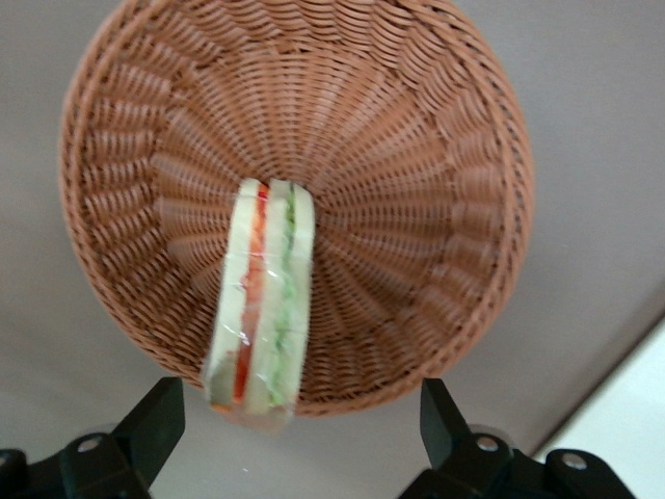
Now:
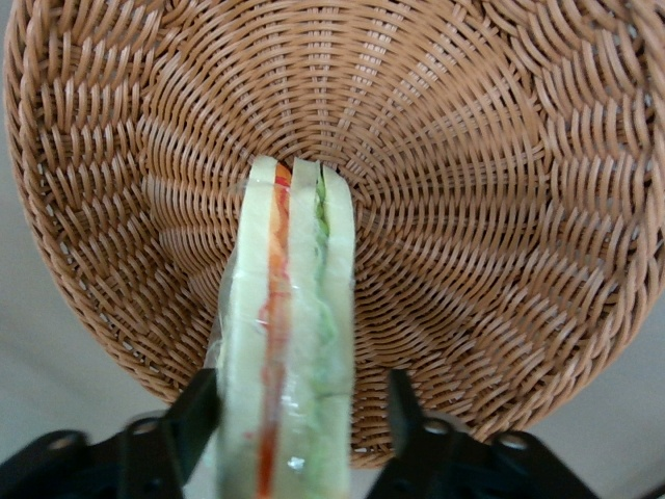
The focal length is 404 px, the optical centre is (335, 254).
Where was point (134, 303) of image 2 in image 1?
[151, 299]
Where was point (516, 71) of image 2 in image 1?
[422, 112]
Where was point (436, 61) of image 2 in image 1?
[368, 108]
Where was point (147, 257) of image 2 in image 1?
[159, 263]
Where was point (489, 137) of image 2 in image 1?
[409, 157]
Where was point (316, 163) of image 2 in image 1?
[288, 182]
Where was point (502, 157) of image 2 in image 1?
[419, 171]
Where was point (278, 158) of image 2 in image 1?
[261, 180]
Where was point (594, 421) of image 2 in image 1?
[512, 366]
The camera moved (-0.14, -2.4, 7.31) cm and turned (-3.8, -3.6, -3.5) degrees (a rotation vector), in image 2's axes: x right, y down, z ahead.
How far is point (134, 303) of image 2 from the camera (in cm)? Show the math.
Same point in image 1: (151, 299)
Lens distortion: small
With the camera's turn undone = (151, 299) rotated by (3.8, 3.6, 3.5) degrees = (180, 261)
Disparity in x = 180 − 134 = 46 px
Pixels from centre = 180 − 335 = -155 px
Depth = (focal length × move right − pixels from centre × move ahead) ÷ disparity = (404 × (-0.14) − (-155) × 7.31) ÷ 46 = (-56.56 − (-1133.05)) ÷ 46 = 1076.49 ÷ 46 = 23.4 cm
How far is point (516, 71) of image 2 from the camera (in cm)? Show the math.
Same point in image 1: (422, 112)
Lens distortion: small
With the camera's turn undone = (422, 112) rotated by (3.8, 3.6, 3.5) degrees = (461, 85)
Disparity in x = 461 − 516 = -55 px
Pixels from centre = 461 − 335 = 126 px
Depth = (focal length × move right − pixels from centre × move ahead) ÷ disparity = (404 × (-0.14) − 126 × 7.31) ÷ (-55) = (-56.56 − 921.06) ÷ (-55) = -977.62 ÷ (-55) = 17.8 cm
